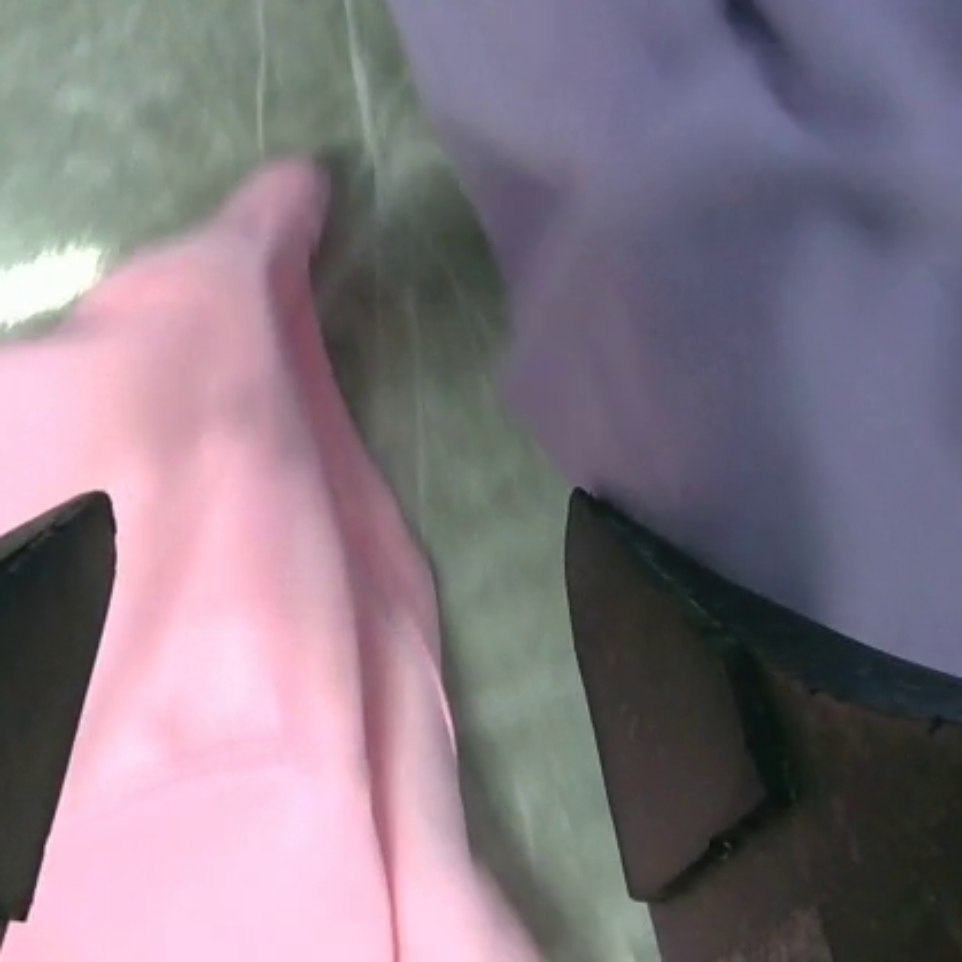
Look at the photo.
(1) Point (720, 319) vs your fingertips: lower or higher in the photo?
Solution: higher
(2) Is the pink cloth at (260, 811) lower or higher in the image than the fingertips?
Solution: lower
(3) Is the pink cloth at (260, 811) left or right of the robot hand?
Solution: left
